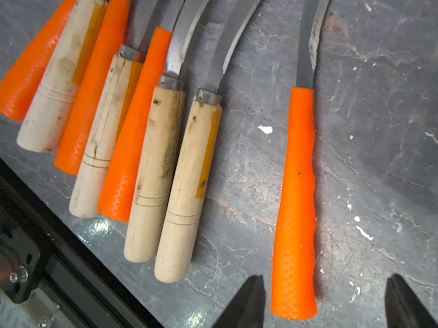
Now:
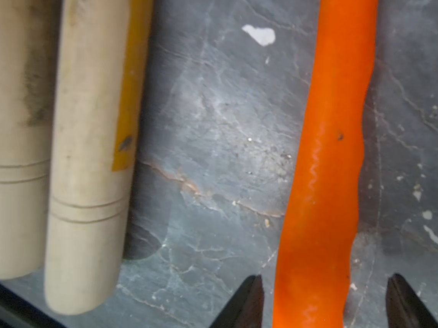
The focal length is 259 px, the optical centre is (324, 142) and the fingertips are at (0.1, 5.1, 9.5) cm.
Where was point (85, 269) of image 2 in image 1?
[177, 252]
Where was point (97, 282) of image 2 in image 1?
[181, 262]
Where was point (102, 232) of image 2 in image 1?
[187, 231]
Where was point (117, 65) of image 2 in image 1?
[204, 147]
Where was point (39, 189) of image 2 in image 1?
[159, 210]
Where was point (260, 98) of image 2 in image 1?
[266, 159]
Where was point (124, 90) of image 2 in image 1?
[205, 158]
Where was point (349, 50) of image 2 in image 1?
[300, 134]
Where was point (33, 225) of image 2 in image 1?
[154, 231]
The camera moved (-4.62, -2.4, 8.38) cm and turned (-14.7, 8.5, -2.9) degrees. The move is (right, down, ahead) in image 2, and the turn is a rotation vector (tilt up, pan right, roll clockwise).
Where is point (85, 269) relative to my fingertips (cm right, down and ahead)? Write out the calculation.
In image 1: (177, 252)
Lens distortion: small
With the camera's turn undone = (177, 252) rotated by (14.7, -8.5, 2.9) degrees = (130, 178)
Parallax in y = 178 − 269 = -91 px
Pixels from centre = 178 − 142 = 36 px
Depth = (focal length × move down − pixels from centre × move ahead) / parallax = (259 × (-2.4) − 36 × 8.38) / (-91) = (-621.6 − 301.68) / (-91) = -923.28 / (-91) = 10.1 cm
Right of the camera ≈ -9.3 cm
Down from the camera ≈ 4.7 cm
Offset = (right, down, depth) − fingertips = (-9.3, 4.7, 10.1) − (0.1, 5.1, 9.5) = (-9.4, -0.4, 0.6) cm
Between the fingers? no
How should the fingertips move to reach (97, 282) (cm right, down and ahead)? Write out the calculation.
In image 1: (181, 262)
Lens distortion: small
With the camera's turn undone = (181, 262) rotated by (14.7, -8.5, 2.9) degrees = (136, 188)
Parallax in y = 188 − 282 = -94 px
Pixels from centre = 188 − 142 = 46 px
Depth = (focal length × move down − pixels from centre × move ahead) / parallax = (259 × (-2.4) − 46 × 8.38) / (-94) = (-621.6 − 385.48) / (-94) = -1007.08 / (-94) = 10.7 cm
Right of the camera ≈ -9.4 cm
Down from the camera ≈ 5.4 cm
Offset = (right, down, depth) − fingertips = (-9.4, 5.4, 10.7) − (0.1, 5.1, 9.5) = (-9.5, 0.3, 1.2) cm
Between the fingers? no
